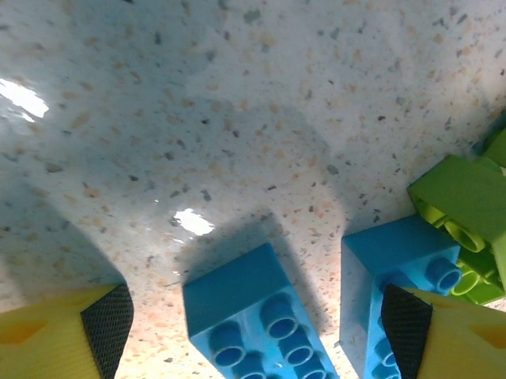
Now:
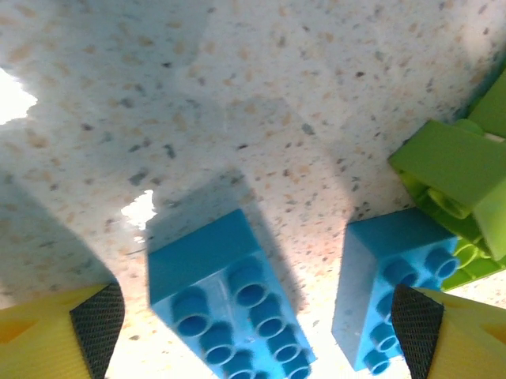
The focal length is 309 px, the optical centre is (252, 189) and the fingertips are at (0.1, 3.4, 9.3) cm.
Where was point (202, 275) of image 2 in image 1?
[237, 309]
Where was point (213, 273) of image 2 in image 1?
[247, 307]
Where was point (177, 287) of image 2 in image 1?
[214, 320]
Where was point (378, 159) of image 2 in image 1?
[398, 192]
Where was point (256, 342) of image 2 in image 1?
[284, 367]
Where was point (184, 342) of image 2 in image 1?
[219, 370]
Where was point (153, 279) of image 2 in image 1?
[189, 309]
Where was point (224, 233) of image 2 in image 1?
[254, 267]
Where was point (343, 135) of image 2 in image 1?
[365, 173]
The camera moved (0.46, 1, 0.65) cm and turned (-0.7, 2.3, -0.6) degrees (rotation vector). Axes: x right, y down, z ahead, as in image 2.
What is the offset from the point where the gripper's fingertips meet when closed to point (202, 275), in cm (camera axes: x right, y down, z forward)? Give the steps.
Same point in image 1: (237, 309)
Lens distortion: small
Without the rotation = (237, 309) rotated by (0.7, -2.3, 0.6) degrees = (223, 305)
Shift in y = 305 - 275 = 30 px
Pixels from centre = 305 - 189 = 116 px
Depth = (focal length · move down - pixels from centre · move ahead) / shift = (309 · 1 - 116 · 0.65) / 30 = (309 - 75.4) / 30 = 233.6 / 30 = 7.8 cm
Right of the camera = (x - centre x) · depth / focal length = (202 - 252) · 7.8 / 309 = -1.3 cm
Down from the camera = (y - centre y) · depth / focal length = (275 - 189) · 7.8 / 309 = 2.2 cm
Offset = (right, down, depth) - fingertips = (-1.3, 2.2, 7.8) - (0.1, 3.4, 9.3) = (-1.4, -1.2, -1.5) cm
If I closed now, would that point be between the fingertips? maybe
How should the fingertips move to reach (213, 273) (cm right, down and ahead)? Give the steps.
Same point in image 1: (247, 307)
Lens distortion: small
Without the rotation = (247, 307) rotated by (0.7, -2.3, 0.6) degrees = (233, 303)
Shift in y = 303 - 273 = 30 px
Pixels from centre = 303 - 189 = 114 px
Depth = (focal length · move down - pixels from centre · move ahead) / shift = (309 · 1 - 114 · 0.65) / 30 = (309 - 74.1) / 30 = 234.9 / 30 = 7.8 cm
Right of the camera = (x - centre x) · depth / focal length = (213 - 252) · 7.8 / 309 = -1.0 cm
Down from the camera = (y - centre y) · depth / focal length = (273 - 189) · 7.8 / 309 = 2.1 cm
Offset = (right, down, depth) - fingertips = (-1.0, 2.1, 7.8) - (0.1, 3.4, 9.3) = (-1.1, -1.3, -1.5) cm
If I closed now, would that point be between the fingertips? no
